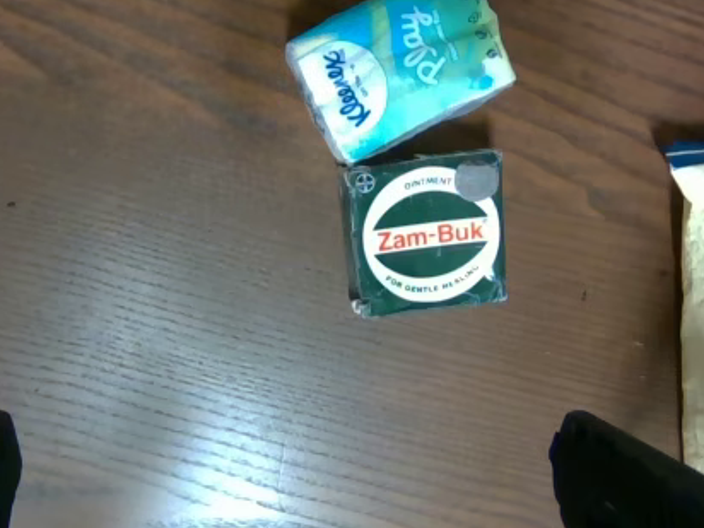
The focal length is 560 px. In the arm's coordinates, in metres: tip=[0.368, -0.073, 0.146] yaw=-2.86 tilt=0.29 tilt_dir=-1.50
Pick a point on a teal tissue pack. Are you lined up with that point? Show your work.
Teal tissue pack: at (400, 65)
Spot straight below the gripper: (256, 264)
Error right in the image ~ 0.052 m
Error up in the image ~ 0.082 m
Image right, in the arm's axes = (cos(yaw), sin(yaw)) = (cos(-2.86), sin(-2.86)) = (-0.961, -0.278)
Image up, in the arm's axes = (-sin(yaw), cos(yaw)) = (0.278, -0.961)
Move = error right * image right + error up * image up = 0.052 * (-0.961, -0.278) + 0.082 * (0.278, -0.961) = (-0.027, -0.093) m
New position = tip + move = (0.368, -0.073) + (-0.027, -0.093) = (0.341, -0.166) m
Distance to move = sqrt((-0.027)**2 + (-0.093)**2) = 0.097 m
Lined up (within 0.02 m)? 0.097 >= 0.02, so no
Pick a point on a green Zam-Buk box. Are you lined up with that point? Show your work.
Green Zam-Buk box: at (422, 204)
Spot straight below the gripper: (256, 264)
Error right in the image ~ 0.066 m
Error up in the image ~ 0.030 m
Image right, in the arm's axes = (cos(yaw), sin(yaw)) = (cos(-2.86), sin(-2.86)) = (-0.961, -0.278)
Image up, in the arm's axes = (-sin(yaw), cos(yaw)) = (0.278, -0.961)
Move = error right * image right + error up * image up = 0.066 * (-0.961, -0.278) + 0.030 * (0.278, -0.961) = (-0.055, -0.047) m
New position = tip + move = (0.368, -0.073) + (-0.055, -0.047) = (0.313, -0.120) m
Distance to move = sqrt((-0.055)**2 + (-0.047)**2) = 0.072 m
Lined up (within 0.02 m)? 0.072 >= 0.02, so no
